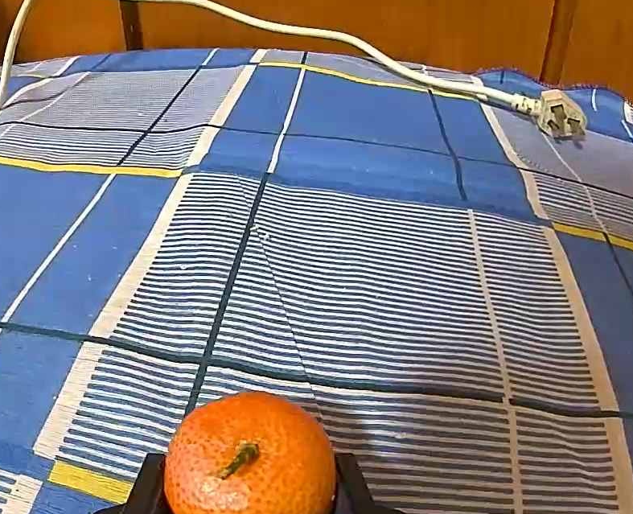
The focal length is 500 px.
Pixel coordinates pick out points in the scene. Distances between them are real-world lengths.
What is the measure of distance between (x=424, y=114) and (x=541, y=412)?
214mm

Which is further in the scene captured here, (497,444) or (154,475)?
(497,444)

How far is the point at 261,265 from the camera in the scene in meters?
0.178

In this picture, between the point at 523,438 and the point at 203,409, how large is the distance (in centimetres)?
9.1

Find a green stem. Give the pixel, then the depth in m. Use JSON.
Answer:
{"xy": [246, 458], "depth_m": 0.088}

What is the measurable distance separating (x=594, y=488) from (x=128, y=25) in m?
0.478

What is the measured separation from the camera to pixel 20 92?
12.46 inches

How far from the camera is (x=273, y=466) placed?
89 mm

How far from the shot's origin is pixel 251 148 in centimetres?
24.5

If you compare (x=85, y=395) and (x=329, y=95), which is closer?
(x=85, y=395)

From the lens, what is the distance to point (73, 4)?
38.4 cm

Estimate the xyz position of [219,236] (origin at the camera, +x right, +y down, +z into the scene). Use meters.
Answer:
(-0.037, -0.008, 0.190)

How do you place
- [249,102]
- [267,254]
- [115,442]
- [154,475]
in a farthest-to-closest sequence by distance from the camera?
[249,102] → [267,254] → [115,442] → [154,475]

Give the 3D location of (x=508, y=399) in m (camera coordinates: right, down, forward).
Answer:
(0.060, 0.041, 0.138)

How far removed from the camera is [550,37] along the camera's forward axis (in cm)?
37.2

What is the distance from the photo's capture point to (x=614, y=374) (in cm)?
14.9

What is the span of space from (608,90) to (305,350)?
0.416 m

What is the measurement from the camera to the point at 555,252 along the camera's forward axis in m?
0.200
